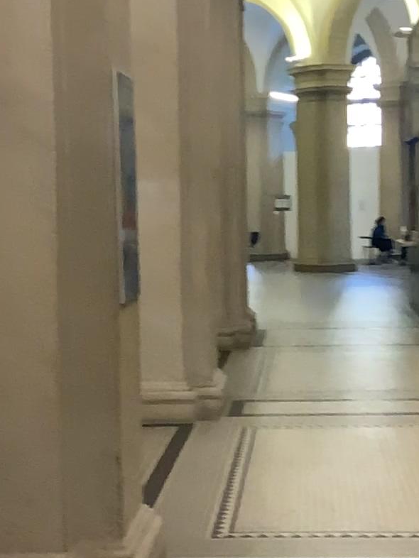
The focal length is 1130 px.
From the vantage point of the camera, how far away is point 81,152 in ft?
14.1

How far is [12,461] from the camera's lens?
14.0 feet

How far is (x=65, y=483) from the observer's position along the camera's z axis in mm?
4263

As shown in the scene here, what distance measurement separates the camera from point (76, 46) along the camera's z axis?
4265 mm
